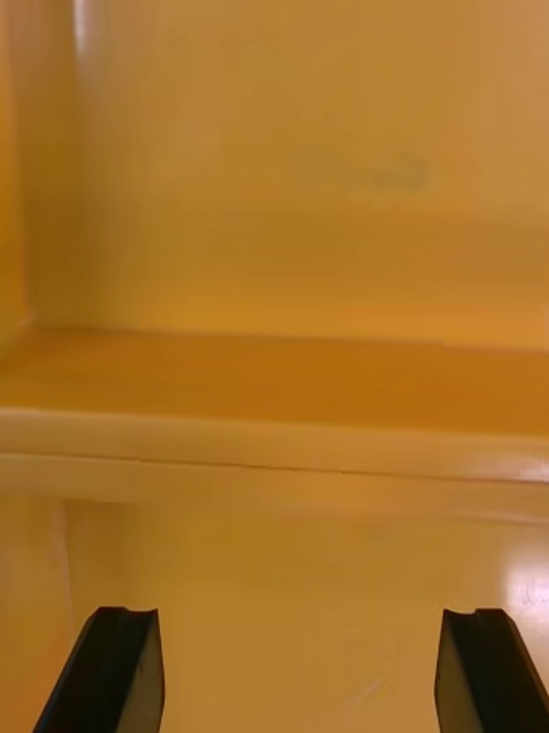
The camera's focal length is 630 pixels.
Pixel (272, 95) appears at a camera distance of 0.214 meters.
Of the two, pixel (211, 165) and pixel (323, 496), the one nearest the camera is pixel (323, 496).
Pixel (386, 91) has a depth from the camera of 0.210 meters.
